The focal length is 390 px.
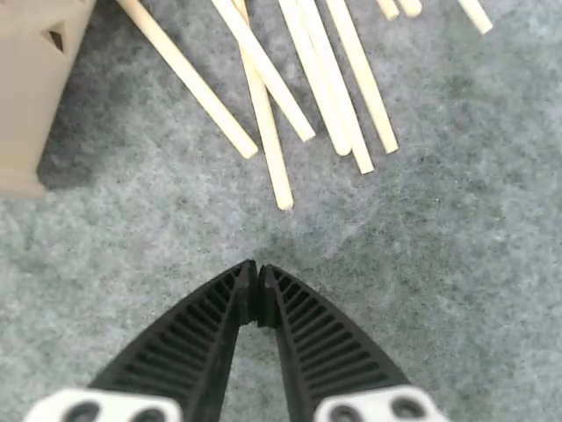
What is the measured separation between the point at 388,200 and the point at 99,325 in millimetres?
106

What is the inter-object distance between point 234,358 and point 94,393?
0.213 ft

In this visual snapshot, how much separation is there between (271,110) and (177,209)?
47 mm

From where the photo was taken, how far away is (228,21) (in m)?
0.131

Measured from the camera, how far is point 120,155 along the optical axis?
135 mm

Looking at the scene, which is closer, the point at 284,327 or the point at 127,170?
the point at 284,327

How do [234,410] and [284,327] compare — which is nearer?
[284,327]

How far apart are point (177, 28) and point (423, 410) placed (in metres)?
0.136

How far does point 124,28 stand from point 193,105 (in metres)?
0.036

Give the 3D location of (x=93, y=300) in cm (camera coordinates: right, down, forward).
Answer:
(-6.4, 2.9, 13.2)

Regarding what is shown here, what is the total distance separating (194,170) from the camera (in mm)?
136

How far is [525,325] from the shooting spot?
13.7 centimetres

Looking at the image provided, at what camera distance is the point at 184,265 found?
0.439ft

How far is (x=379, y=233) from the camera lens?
13.7 centimetres

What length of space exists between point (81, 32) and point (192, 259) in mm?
80

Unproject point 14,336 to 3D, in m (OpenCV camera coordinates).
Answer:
(-0.089, 0.040, 0.130)

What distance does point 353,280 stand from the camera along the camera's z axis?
136mm

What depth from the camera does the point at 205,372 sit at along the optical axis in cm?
8.3

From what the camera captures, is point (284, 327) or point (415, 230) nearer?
point (284, 327)

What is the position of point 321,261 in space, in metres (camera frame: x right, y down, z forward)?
(0.012, 0.017, 0.136)

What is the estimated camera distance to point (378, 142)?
14.0 centimetres
